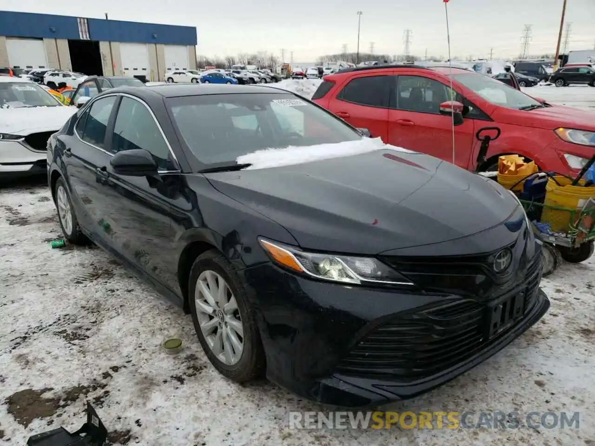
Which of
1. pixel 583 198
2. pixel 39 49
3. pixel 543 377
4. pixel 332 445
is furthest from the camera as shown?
pixel 39 49

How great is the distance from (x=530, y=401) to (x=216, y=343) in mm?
1676

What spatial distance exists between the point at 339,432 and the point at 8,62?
5703 centimetres

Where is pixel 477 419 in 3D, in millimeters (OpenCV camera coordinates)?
(882, 962, 2238)

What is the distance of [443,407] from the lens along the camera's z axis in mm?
2328

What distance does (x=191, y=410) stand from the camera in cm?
233

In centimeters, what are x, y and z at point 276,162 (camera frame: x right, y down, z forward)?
(-13, -37, 282)

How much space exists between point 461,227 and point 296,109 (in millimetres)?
1985

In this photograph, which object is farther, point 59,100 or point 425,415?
point 59,100

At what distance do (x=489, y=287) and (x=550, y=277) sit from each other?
2056mm

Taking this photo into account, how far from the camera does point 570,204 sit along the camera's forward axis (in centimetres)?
347

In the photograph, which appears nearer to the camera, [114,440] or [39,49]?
[114,440]

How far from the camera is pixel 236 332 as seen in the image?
2371mm

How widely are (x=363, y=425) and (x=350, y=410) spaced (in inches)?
12.0

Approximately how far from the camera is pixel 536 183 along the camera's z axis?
379 centimetres

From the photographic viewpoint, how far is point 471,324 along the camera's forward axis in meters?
2.03

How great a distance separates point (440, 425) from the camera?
2.21 m

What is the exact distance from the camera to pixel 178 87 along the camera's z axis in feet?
11.5

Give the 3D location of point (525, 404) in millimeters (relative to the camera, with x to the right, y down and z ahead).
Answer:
(1156, 925, 2322)

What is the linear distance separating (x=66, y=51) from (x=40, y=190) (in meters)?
52.0

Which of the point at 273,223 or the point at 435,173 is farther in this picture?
the point at 435,173

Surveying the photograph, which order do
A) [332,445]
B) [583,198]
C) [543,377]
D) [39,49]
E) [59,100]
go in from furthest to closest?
[39,49] > [59,100] > [583,198] > [543,377] > [332,445]

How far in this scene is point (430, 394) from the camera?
2.42m
